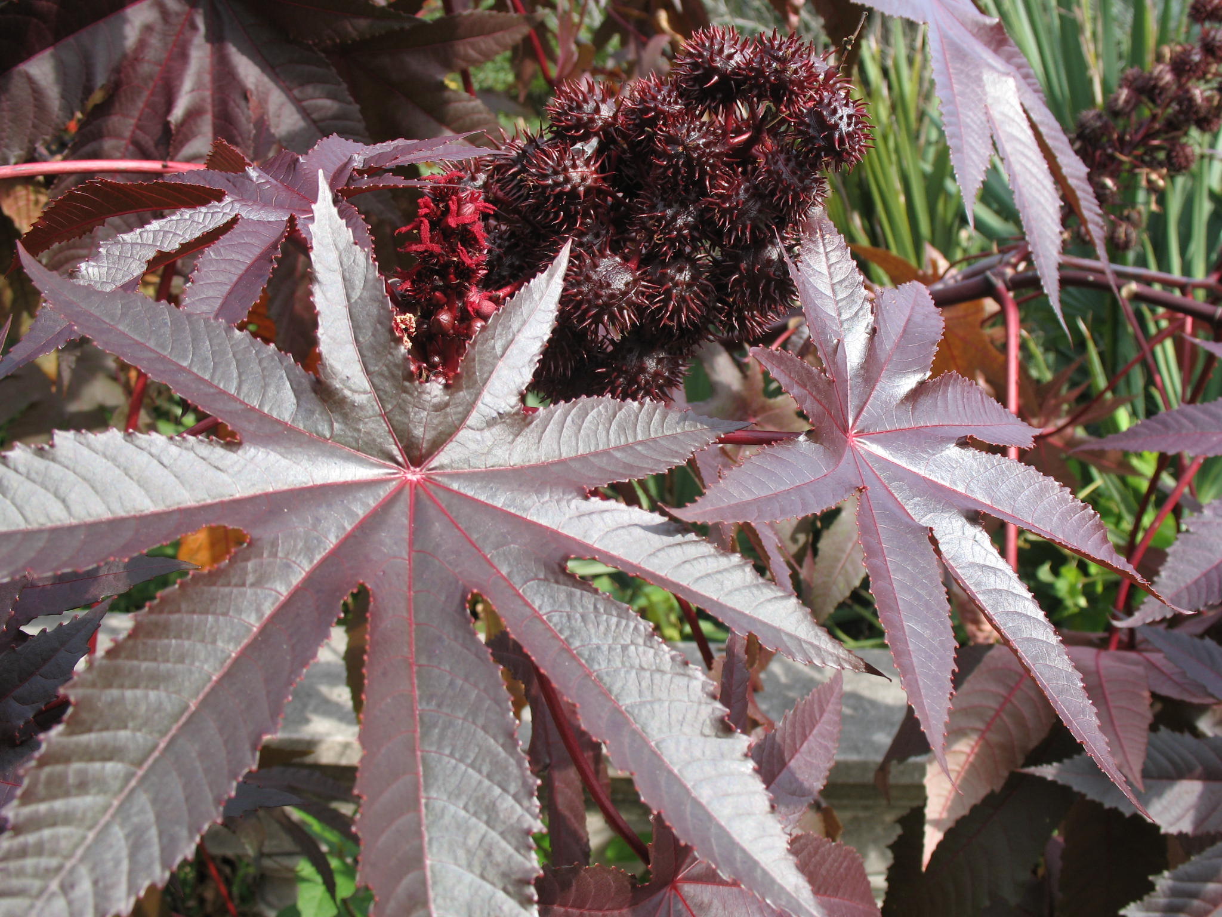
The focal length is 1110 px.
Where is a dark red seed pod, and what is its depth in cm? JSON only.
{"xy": [753, 289], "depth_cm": 29.3}
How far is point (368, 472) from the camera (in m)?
0.25
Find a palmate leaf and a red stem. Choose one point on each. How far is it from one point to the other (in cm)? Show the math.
Palmate leaf: pixel (915, 485), depth ≈ 27.1 cm
Red stem: pixel (1011, 393), depth ≈ 35.4 cm
Gap across the image ≈ 6.0 cm
Depth gap = 35.4 − 27.1 = 8.3 cm
Distance = √(gap across the image² + depth gap²) = √(6.0² + 8.3²) = 10.2 cm
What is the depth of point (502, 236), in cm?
29.1
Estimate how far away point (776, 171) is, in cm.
27.7
